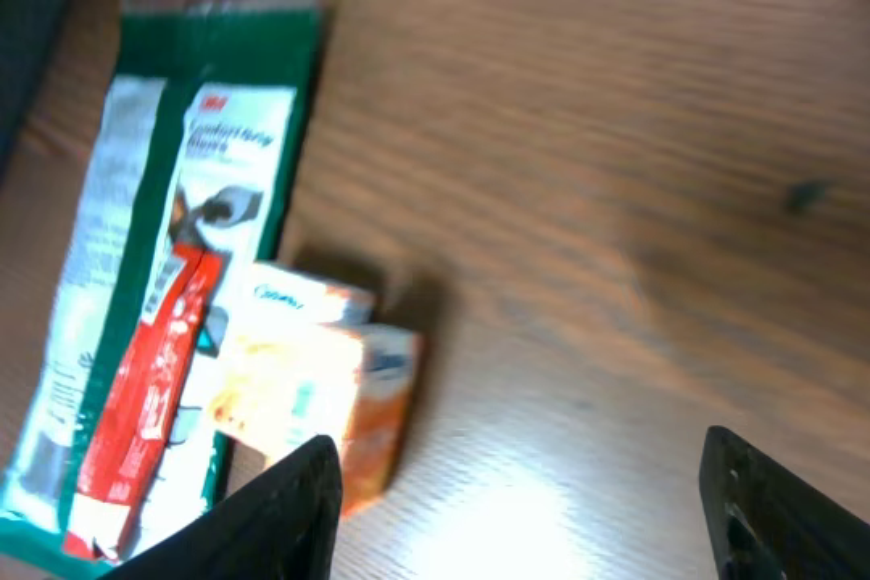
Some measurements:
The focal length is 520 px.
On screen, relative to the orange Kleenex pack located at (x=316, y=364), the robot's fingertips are lower.
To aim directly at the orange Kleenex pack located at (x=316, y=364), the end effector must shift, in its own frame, down.
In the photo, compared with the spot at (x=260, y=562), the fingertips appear higher.
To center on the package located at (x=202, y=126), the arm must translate left.
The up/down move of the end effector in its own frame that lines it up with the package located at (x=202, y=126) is 3.6 cm up.
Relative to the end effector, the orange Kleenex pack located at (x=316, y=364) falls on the left.
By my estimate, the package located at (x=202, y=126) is 26.5 cm from the camera.
